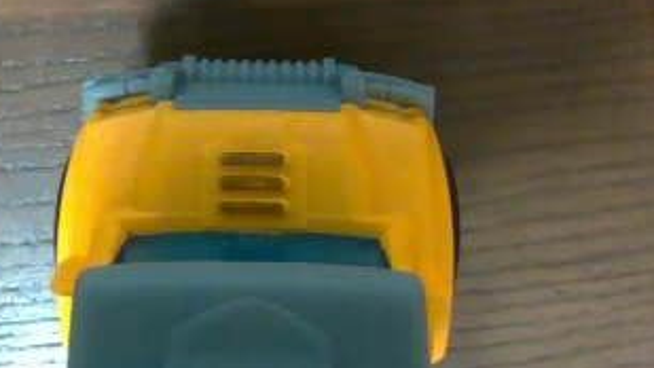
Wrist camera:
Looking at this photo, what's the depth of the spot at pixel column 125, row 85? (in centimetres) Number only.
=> 10.1
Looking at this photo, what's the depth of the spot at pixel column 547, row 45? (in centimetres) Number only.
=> 13.3
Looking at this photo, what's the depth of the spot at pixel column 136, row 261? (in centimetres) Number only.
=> 8.3
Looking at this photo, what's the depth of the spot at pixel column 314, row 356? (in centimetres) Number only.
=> 7.2
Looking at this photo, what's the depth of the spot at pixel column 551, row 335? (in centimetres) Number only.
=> 14.4
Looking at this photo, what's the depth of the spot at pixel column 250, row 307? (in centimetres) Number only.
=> 7.2
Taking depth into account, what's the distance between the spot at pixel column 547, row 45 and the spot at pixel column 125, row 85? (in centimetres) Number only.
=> 7.9
